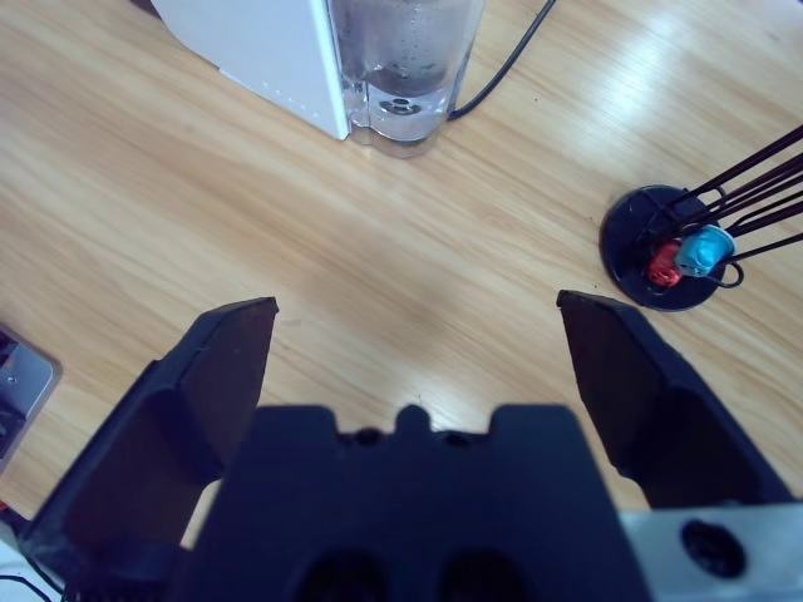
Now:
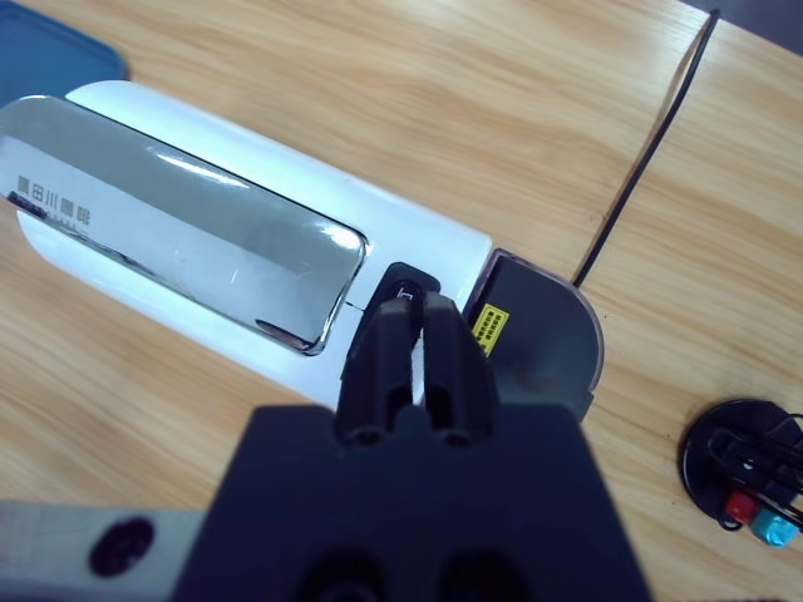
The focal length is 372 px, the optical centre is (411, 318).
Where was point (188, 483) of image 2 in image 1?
[32, 236]
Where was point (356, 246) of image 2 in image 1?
out of view
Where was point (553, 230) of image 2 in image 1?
[489, 17]
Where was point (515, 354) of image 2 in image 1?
out of view
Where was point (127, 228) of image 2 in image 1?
out of view
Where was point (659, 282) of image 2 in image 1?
[584, 76]
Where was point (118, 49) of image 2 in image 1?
out of view
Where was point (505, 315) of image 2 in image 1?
out of view
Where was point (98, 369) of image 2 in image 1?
out of view
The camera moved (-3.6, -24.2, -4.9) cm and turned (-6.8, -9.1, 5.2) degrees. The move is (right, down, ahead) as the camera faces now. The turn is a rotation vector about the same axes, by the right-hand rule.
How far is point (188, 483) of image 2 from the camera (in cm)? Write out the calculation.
Match in image 1: (32, 236)
Lens distortion: too large to triangulate
Depth: about 37.3 cm
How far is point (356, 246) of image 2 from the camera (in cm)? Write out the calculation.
Match in image 1: out of view, so can't triangulate
Depth: about 13.2 cm
